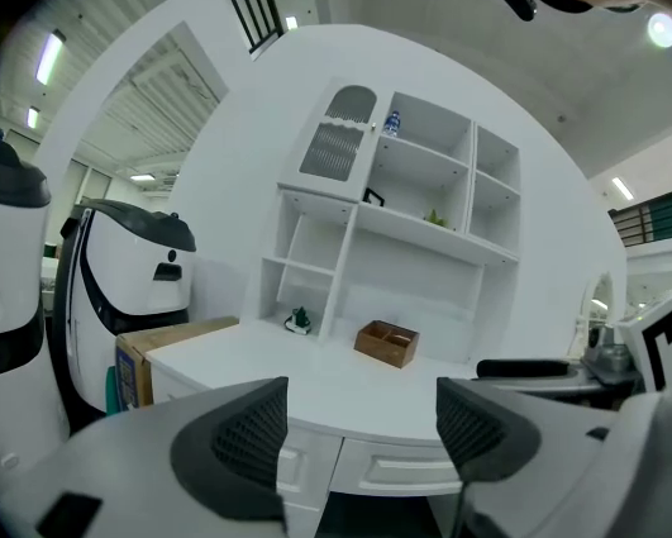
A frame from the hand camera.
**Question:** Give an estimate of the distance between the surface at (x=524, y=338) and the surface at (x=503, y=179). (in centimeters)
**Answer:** Close to 88.1 cm.

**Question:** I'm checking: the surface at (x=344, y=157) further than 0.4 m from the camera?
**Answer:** Yes

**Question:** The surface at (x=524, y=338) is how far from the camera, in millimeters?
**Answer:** 701 mm from the camera.

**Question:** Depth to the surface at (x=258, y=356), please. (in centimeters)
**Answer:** 41.7 cm from the camera.

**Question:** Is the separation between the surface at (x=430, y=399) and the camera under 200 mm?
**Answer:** No

